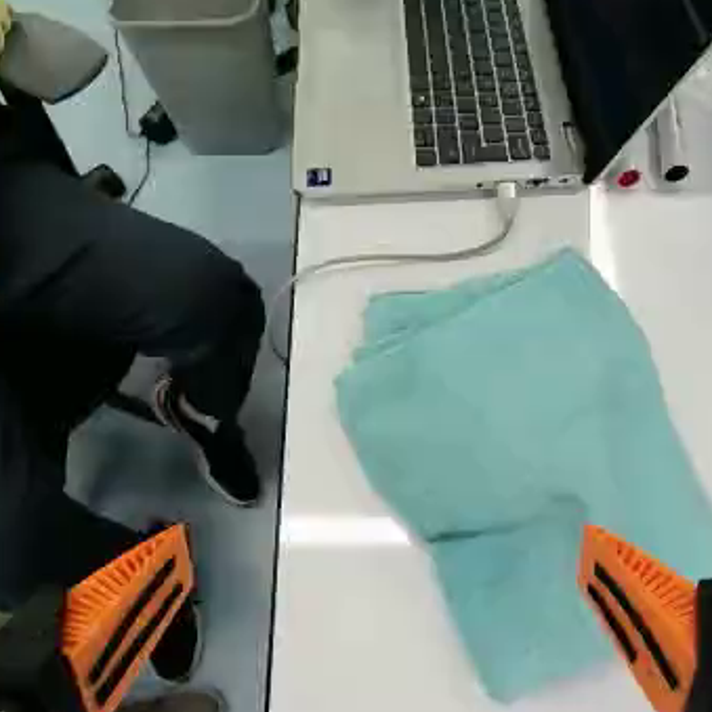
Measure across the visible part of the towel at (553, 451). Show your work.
True size ~ 17.6 cm
Opposite edges: (401, 520), (665, 401)
Size in the image = sqrt((665 - 401)**2 + (520 - 401)**2) = 290 px
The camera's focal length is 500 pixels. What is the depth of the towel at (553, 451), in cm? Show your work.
Depth = focal length * true size / size in the image = 500 * 17.6 / 290 = 30.3 cm
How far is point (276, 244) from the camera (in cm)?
132.1
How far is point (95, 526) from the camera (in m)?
0.654
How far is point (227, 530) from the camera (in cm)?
107.7
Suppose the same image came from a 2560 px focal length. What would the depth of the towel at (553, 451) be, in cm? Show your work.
Depth = focal length * true size / size in the image = 2560 * 17.6 / 290 = 155.4 cm
